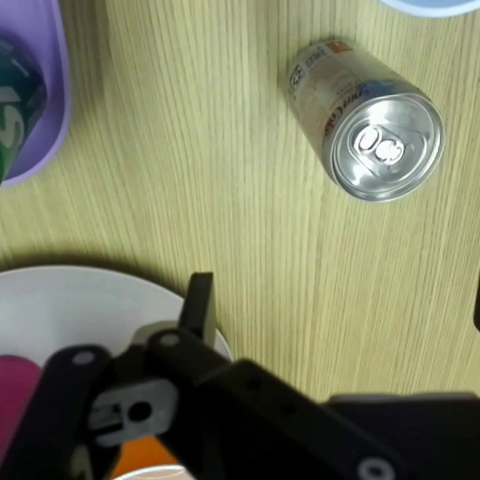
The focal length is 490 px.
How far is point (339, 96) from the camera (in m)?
0.223
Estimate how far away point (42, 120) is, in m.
0.288
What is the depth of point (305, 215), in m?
0.360
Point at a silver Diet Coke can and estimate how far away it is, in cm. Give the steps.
Position in the image: (370, 121)
Edges: (324, 167), (395, 73)
Size in pixels = √((395 - 324)² + (167 - 73)²) = 118 px
Physical size ≈ 5.3 cm
Depth = focal length · physical size / size in pixels = 490 · 5.3 / 118 = 22.0 cm
